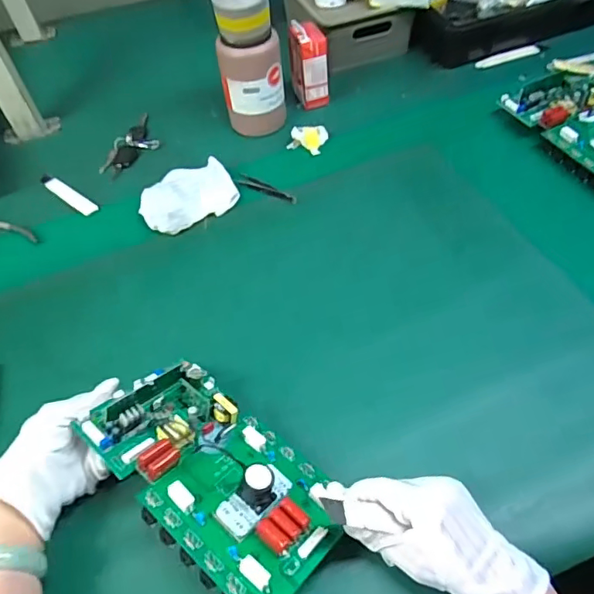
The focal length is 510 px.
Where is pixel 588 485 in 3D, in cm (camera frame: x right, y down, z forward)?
(26.8, 17.3, 46.6)

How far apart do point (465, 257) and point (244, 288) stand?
0.844ft

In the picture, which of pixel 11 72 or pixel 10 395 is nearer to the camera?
pixel 10 395

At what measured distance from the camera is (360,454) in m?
0.519

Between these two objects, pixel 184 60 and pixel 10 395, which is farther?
pixel 184 60

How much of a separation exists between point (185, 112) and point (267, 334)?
0.462 m

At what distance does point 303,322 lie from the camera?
574 mm

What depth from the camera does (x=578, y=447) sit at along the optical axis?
19.00 inches

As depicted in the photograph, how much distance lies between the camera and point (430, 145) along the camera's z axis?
724mm

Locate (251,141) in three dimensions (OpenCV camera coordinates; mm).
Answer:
(-70, -239, 778)

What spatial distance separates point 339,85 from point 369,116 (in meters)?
0.104

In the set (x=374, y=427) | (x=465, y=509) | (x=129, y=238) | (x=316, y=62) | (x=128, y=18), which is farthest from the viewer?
(x=128, y=18)

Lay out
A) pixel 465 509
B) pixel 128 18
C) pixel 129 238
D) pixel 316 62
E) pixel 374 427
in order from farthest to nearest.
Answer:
pixel 128 18 → pixel 316 62 → pixel 129 238 → pixel 374 427 → pixel 465 509

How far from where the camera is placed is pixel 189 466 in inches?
16.70

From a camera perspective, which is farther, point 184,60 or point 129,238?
point 184,60

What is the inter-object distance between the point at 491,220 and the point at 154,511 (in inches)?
19.03

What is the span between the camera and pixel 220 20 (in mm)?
664

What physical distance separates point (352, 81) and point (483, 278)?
0.445 m

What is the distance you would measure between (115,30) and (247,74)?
0.517 metres

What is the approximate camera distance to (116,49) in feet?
3.296

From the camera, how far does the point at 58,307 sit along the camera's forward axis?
23.45 inches

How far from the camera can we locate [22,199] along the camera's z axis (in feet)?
2.408

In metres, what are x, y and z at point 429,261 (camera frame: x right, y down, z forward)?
(0.152, -0.041, 0.579)
